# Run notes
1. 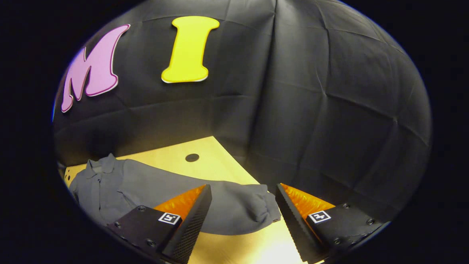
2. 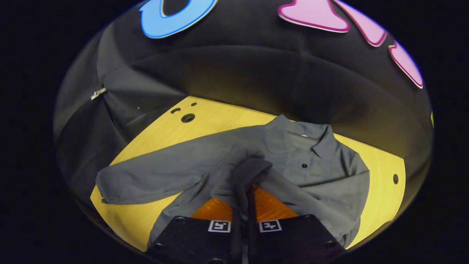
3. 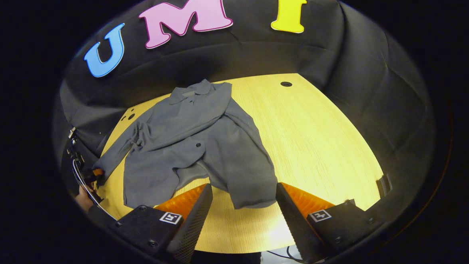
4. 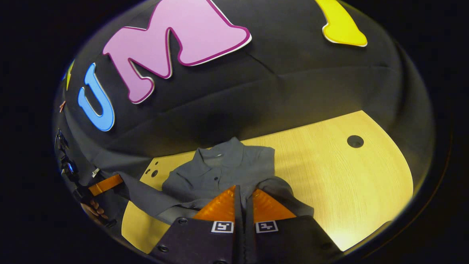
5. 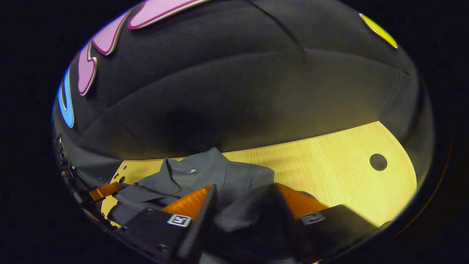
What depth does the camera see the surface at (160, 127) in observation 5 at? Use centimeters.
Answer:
21.3 centimetres
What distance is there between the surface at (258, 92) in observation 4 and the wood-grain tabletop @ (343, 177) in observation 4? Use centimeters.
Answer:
30.0 centimetres
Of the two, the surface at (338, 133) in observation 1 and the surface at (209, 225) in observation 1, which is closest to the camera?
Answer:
The surface at (209, 225) in observation 1
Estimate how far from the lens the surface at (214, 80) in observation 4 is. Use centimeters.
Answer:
25.6 centimetres
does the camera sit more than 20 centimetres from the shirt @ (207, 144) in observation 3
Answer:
Yep
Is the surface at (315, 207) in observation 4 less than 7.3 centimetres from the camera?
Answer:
Nope
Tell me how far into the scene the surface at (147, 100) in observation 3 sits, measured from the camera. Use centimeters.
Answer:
63.6 centimetres
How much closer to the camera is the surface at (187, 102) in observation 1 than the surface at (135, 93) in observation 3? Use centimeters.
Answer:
9.5 centimetres
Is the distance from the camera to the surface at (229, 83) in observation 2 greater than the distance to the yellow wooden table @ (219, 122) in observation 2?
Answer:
Nope
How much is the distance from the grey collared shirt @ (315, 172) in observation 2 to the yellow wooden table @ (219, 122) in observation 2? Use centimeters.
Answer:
33.3 centimetres
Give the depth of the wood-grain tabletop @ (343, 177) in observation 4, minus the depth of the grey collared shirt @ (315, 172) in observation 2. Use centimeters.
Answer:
-5.4 centimetres
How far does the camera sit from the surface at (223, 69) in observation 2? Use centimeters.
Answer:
30.6 centimetres
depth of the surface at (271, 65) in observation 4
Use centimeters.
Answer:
22.5 centimetres
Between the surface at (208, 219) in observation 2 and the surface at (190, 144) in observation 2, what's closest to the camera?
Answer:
The surface at (208, 219) in observation 2
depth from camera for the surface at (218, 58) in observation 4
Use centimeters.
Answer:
21.4 centimetres
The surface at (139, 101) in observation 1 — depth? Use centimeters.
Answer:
34.8 centimetres
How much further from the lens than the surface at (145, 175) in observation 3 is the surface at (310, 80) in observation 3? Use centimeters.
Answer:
31.7 centimetres
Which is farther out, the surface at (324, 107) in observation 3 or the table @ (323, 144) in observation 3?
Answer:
The surface at (324, 107) in observation 3
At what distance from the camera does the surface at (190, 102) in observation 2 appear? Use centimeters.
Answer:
56.0 centimetres
